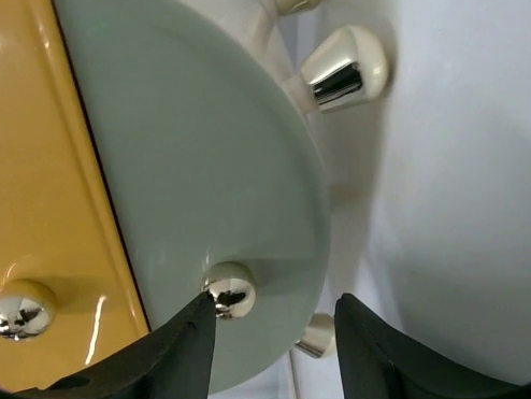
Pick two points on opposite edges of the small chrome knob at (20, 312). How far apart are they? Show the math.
Physical size ≈ 2.2 cm
Edges: (14, 339), (29, 281)
Apparent size = √((29 − 14)² + (339 − 281)²) = 60 px
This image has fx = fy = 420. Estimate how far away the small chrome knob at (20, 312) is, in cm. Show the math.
Distance from the camera = focal length × physical size / apparent size = 420 × 2.2 / 60 = 15.4 cm
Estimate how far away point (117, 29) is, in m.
0.11
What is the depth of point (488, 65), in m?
0.09
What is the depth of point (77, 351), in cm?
18.7
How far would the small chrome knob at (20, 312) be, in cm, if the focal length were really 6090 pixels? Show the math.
Distance from the camera = focal length × physical size / apparent size = 6090 × 2.2 / 60 = 223.3 cm
